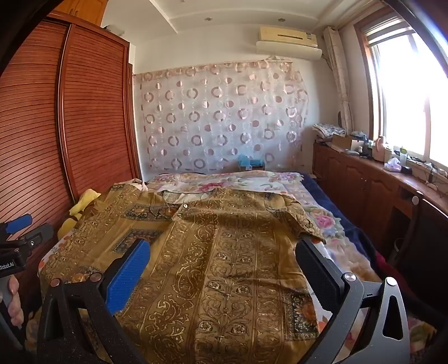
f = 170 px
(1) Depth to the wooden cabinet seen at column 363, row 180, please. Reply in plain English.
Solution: About 1.09 m.
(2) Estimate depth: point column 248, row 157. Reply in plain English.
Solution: It's roughly 2.20 m from the lens.
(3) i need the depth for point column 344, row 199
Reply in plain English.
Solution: About 1.39 m.
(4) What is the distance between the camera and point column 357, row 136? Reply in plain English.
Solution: The camera is 1.38 m from point column 357, row 136.
